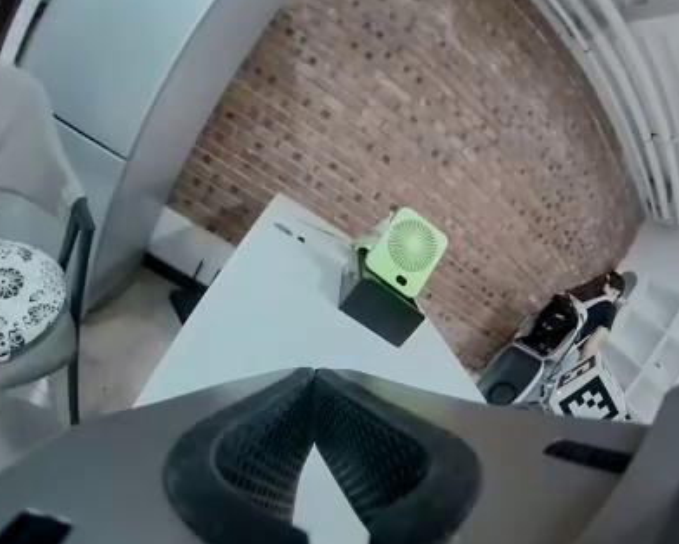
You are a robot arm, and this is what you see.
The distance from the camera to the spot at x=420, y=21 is 90.6 centimetres.
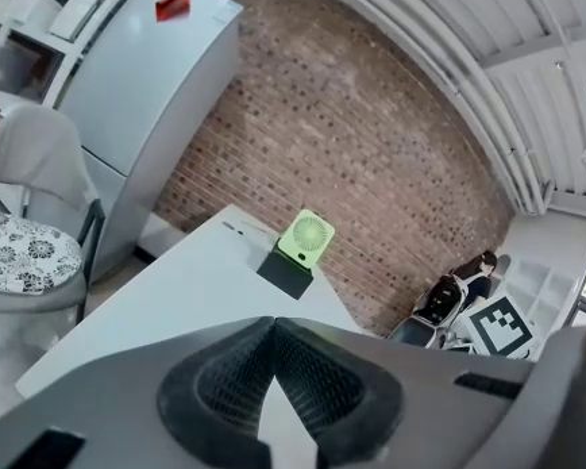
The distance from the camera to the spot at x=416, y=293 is 188.4 centimetres.
